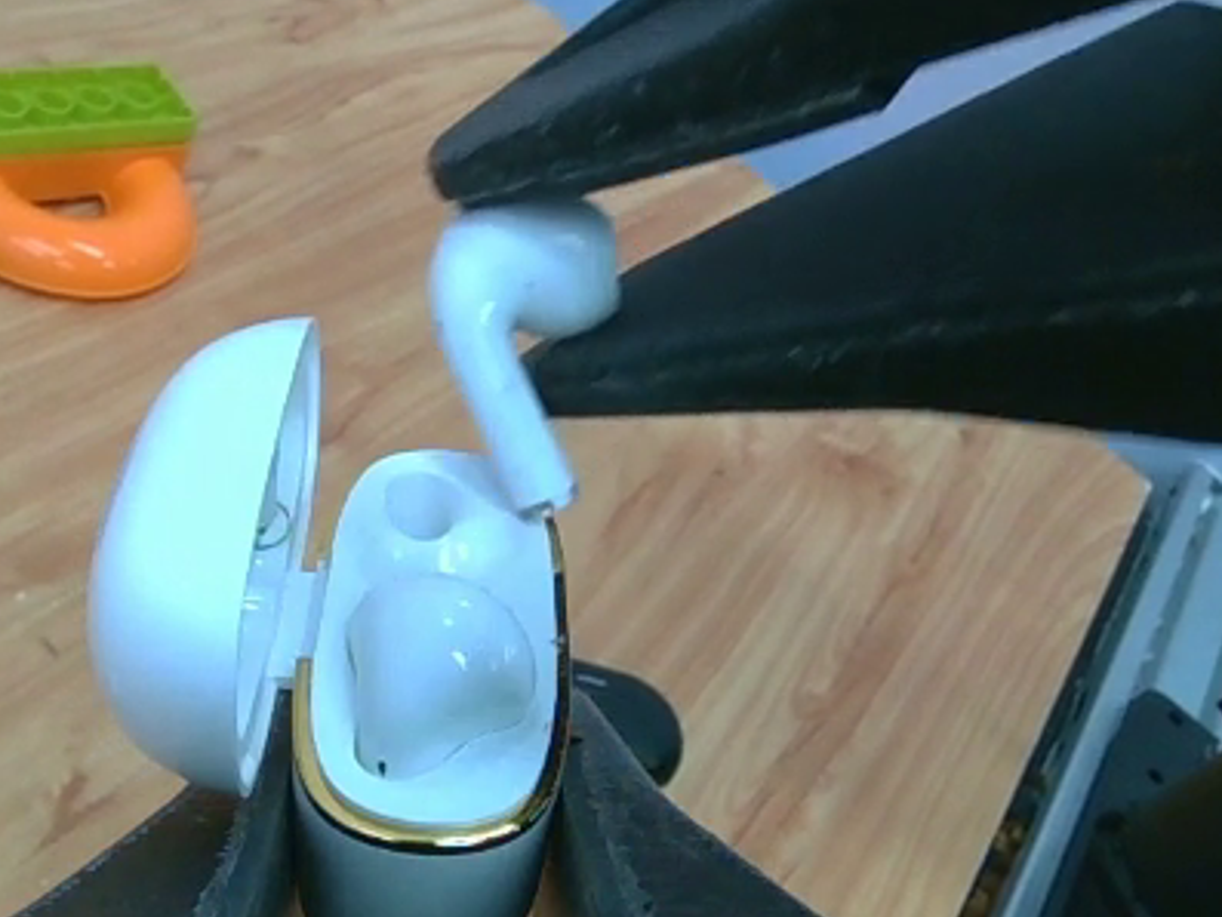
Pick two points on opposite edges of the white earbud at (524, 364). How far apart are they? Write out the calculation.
Real size: about 2.8 cm
Edges: (524, 204), (524, 512)
Size in pixels = 512 - 204 = 308 px
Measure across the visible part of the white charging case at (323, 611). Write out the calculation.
Real size: about 4.7 cm
Edges: (149, 417), (540, 852)
Size in pixels = sqrt((540 - 149)^2 + (852 - 417)^2) = 585 px
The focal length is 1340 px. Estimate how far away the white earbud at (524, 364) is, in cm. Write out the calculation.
Distance from the camera = focal length * real size / size in pixels = 1340 * 2.8 / 308 = 12.2 cm
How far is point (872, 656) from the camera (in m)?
0.47
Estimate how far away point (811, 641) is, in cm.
46.8
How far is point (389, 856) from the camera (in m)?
0.10
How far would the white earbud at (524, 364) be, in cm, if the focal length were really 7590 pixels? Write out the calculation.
Distance from the camera = focal length * real size / size in pixels = 7590 * 2.8 / 308 = 69.0 cm
